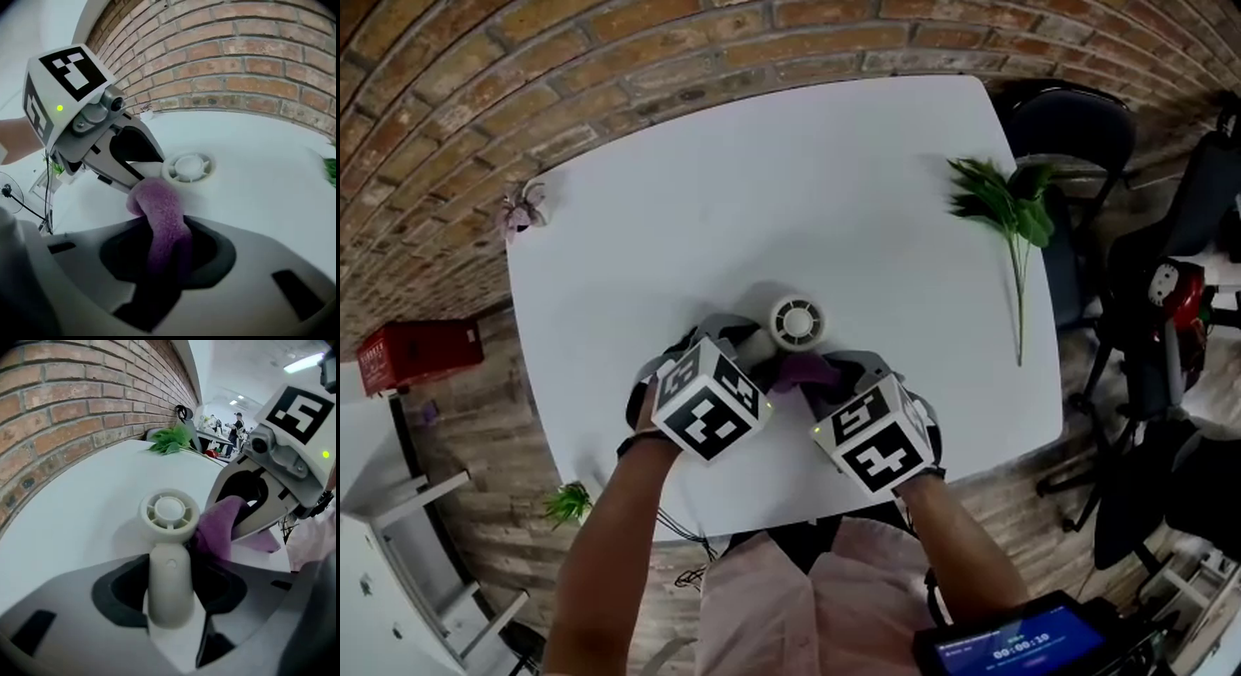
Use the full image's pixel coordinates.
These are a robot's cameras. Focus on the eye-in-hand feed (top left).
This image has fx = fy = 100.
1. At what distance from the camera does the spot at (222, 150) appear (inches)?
6.8
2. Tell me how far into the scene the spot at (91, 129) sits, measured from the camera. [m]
0.081
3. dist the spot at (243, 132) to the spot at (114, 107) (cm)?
25.9
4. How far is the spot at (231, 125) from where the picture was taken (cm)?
22.5
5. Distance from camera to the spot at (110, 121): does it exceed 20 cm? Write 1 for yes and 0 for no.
0
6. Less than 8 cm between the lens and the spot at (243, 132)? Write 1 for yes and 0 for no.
0
